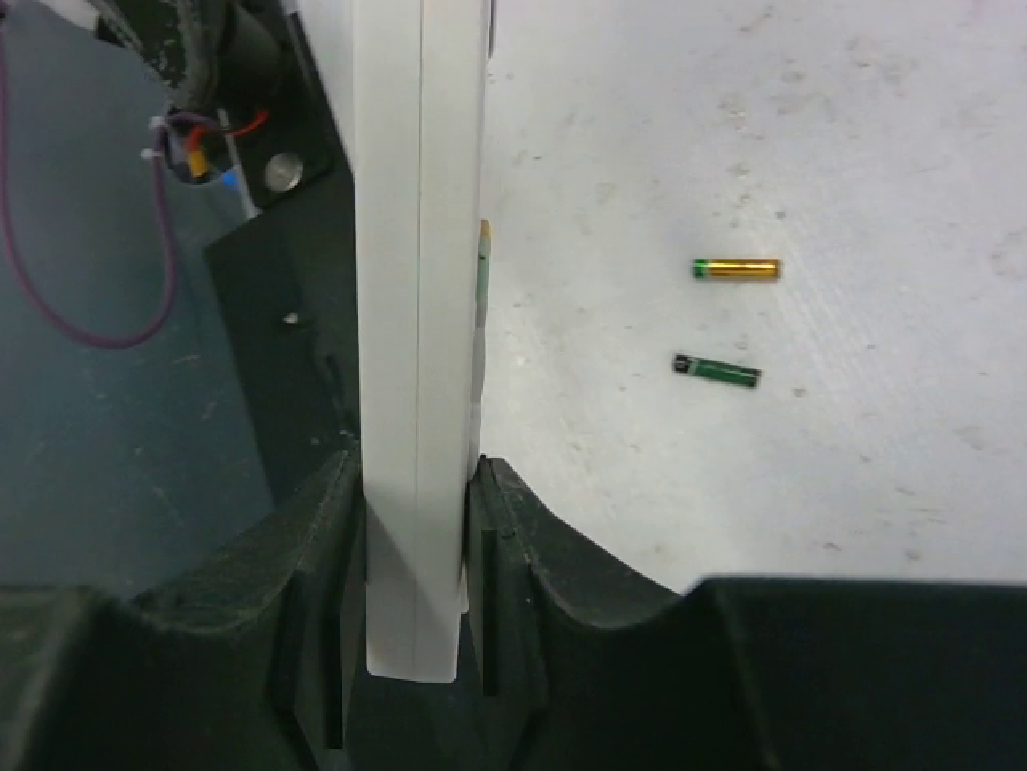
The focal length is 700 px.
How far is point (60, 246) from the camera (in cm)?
60.3
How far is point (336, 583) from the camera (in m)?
0.098
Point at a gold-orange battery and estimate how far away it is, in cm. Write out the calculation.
Location: (711, 269)
Endpoints: (694, 269), (780, 269)
Apparent size = 780 - 694 = 86 px
Real size: about 4.2 cm
Depth = focal length * real size / apparent size = 700 * 4.2 / 86 = 34.2 cm
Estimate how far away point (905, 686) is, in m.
0.031
